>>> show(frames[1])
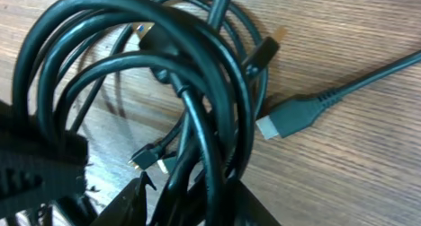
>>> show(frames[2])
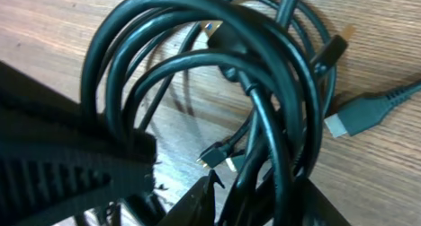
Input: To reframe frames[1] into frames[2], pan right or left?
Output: Left
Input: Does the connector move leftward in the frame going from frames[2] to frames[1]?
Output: Yes
